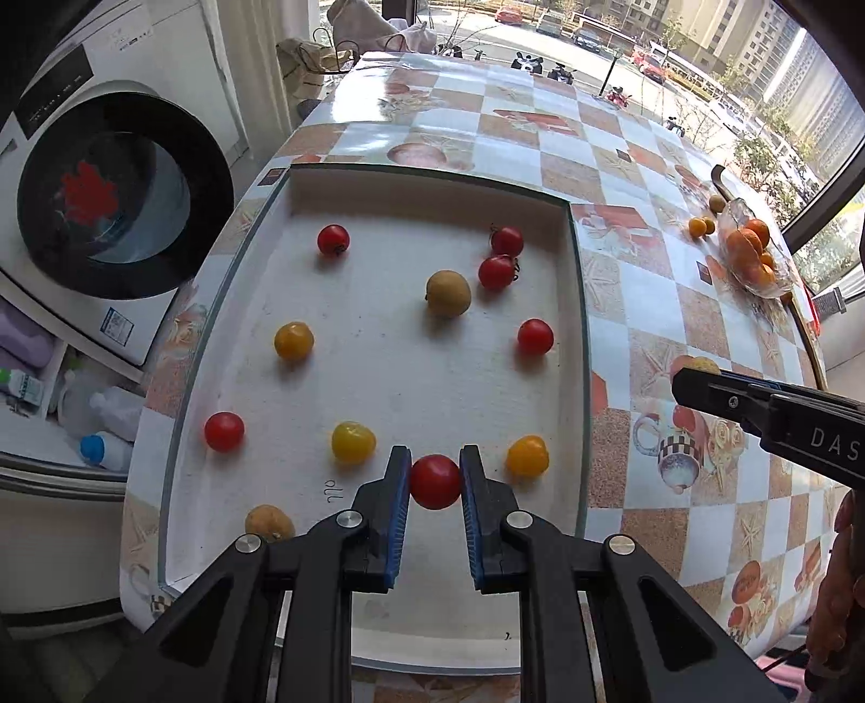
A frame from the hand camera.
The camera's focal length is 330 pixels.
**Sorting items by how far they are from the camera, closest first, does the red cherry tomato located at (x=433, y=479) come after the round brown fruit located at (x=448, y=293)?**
no

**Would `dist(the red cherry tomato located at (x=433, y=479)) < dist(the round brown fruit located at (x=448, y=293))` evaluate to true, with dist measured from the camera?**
yes

